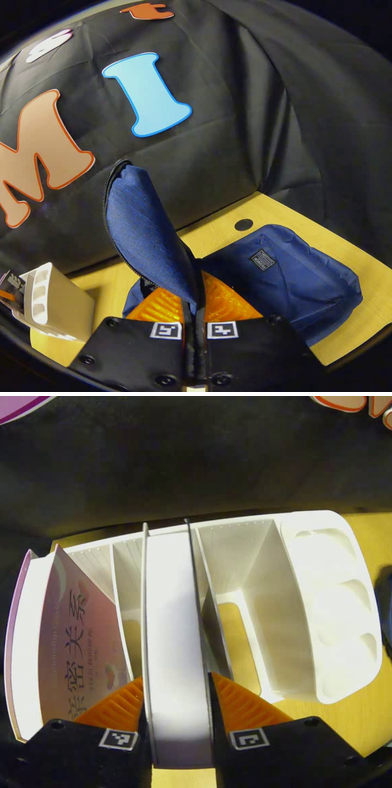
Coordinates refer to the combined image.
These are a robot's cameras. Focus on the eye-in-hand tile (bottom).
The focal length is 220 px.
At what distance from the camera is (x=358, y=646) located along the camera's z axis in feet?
0.649

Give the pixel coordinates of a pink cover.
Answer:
(80, 644)

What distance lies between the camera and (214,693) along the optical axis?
11.3 centimetres

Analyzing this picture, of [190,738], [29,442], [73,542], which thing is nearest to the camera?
[190,738]

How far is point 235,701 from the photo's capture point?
103 millimetres

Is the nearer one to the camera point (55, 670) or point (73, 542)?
point (55, 670)

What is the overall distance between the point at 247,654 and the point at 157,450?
1.178 ft

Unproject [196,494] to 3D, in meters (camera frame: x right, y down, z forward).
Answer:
(0.003, -0.159, 0.287)

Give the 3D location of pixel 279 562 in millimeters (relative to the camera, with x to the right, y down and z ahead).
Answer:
(93, -36, 226)

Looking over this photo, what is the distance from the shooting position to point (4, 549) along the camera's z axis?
0.269m

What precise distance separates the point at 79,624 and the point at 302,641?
0.210 metres

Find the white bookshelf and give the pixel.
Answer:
(325, 602)

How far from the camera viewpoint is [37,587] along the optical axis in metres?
0.111

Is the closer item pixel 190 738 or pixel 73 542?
pixel 190 738

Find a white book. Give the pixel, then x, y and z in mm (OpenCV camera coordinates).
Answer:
(172, 637), at (-13, 29, 119)

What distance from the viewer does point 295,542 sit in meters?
0.214

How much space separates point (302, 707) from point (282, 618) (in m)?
0.208

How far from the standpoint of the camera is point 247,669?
13.27 inches

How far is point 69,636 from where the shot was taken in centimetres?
13.3

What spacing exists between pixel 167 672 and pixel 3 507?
31.9cm
